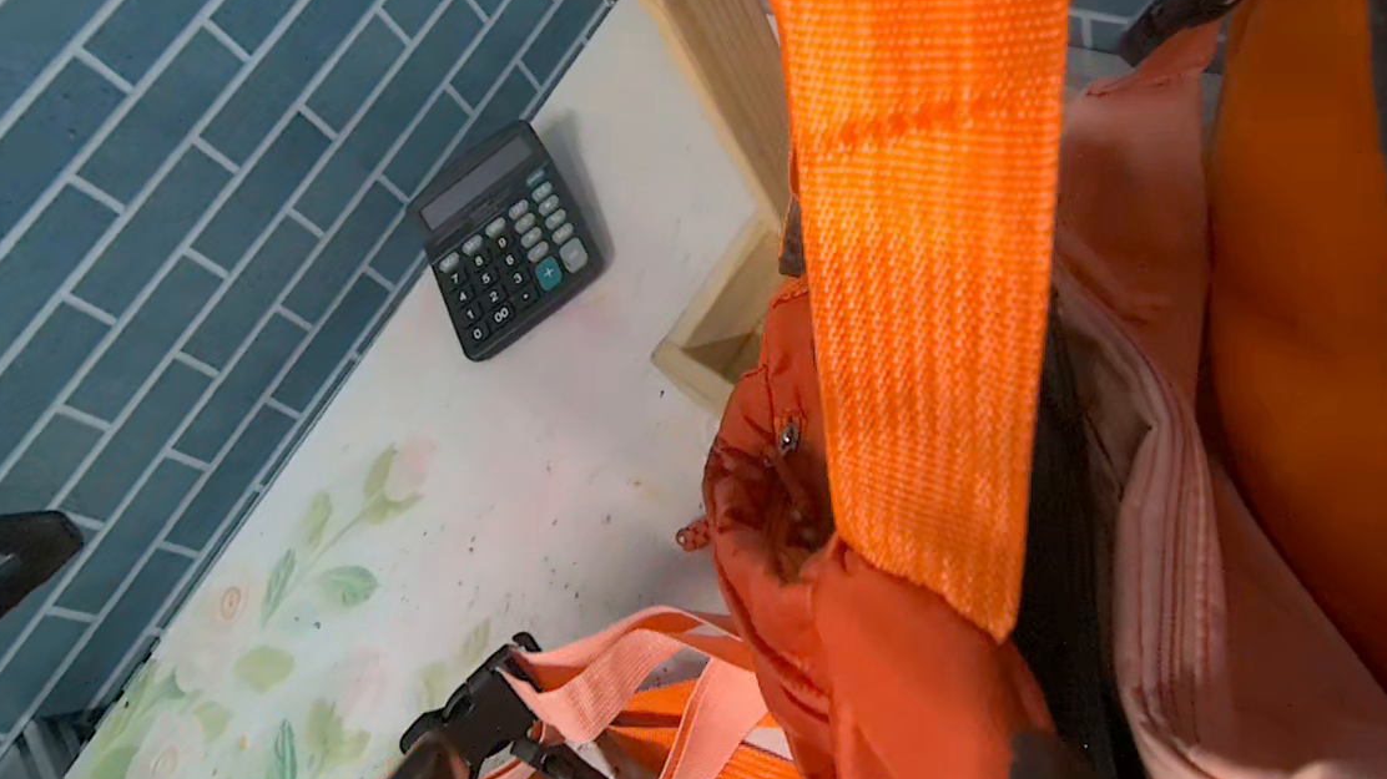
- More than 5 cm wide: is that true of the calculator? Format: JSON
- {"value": true}
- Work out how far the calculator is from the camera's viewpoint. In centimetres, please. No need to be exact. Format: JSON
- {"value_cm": 61}
